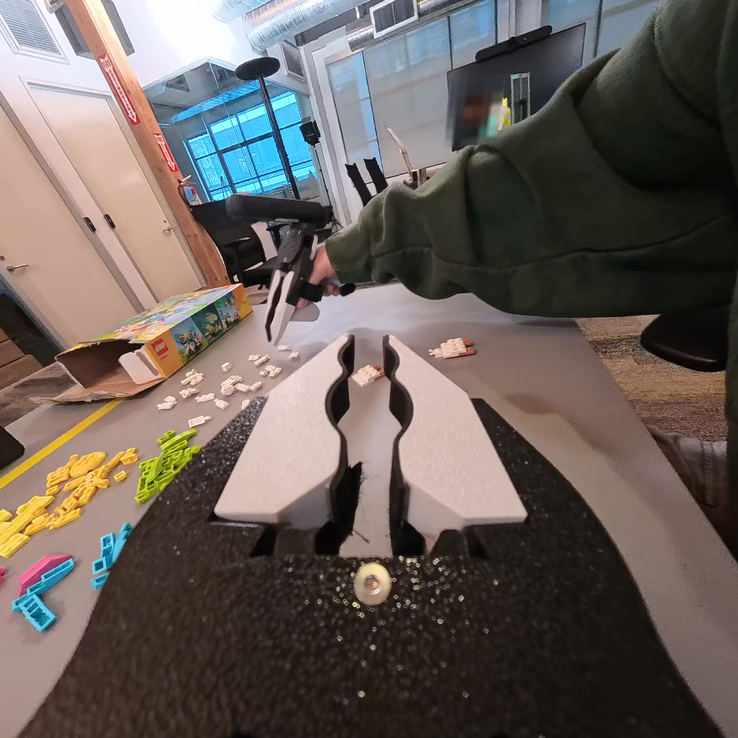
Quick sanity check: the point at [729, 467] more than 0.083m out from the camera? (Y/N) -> Y
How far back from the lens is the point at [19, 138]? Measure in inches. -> 117.9in
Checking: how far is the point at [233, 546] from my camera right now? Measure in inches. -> 2.3in
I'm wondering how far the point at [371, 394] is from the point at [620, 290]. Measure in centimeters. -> 24.9cm
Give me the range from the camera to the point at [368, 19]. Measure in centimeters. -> 474.1cm
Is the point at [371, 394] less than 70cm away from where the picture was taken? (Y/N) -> Y
